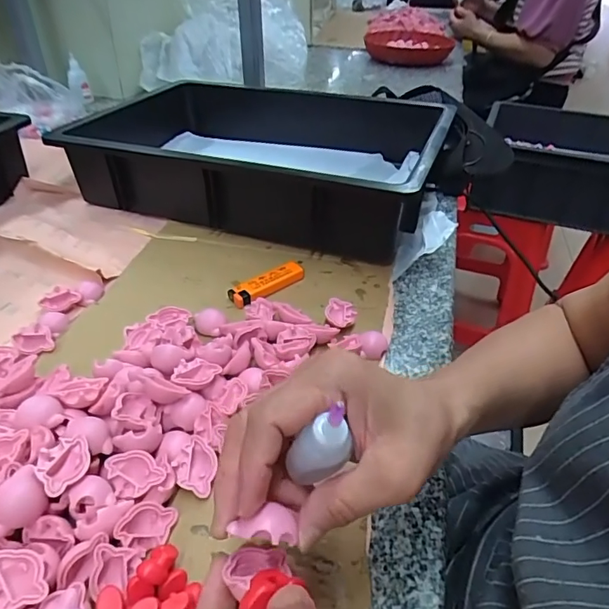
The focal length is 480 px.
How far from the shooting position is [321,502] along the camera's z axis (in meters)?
0.22

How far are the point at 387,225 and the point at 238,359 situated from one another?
0.768ft

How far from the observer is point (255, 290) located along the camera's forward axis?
1.548 ft

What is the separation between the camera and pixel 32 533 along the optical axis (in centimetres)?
27.3

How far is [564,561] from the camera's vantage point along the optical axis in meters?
0.22

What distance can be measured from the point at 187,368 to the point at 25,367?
0.391ft

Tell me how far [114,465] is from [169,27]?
3.672 ft

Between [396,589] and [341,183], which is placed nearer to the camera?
[396,589]

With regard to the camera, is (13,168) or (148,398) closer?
(148,398)

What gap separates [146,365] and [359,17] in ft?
8.27

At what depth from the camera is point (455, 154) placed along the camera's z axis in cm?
69.9

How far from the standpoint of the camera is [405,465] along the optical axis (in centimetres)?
21.5

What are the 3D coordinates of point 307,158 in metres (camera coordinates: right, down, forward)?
(0.005, -0.242, 0.792)

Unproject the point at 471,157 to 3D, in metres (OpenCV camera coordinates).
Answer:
(0.269, -0.238, 0.774)

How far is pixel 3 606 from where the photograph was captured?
23.3cm

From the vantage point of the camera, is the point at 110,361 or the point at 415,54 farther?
the point at 415,54

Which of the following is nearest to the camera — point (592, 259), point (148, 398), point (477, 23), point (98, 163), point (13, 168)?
point (148, 398)

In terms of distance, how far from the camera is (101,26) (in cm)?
93.4

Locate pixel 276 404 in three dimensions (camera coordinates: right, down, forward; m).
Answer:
(-0.013, 0.044, 0.212)

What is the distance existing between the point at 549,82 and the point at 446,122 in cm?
135.2

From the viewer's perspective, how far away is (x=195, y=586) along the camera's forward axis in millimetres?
267

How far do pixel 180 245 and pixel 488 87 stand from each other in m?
1.45

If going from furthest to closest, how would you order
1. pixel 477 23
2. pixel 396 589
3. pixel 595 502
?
pixel 477 23 > pixel 396 589 > pixel 595 502
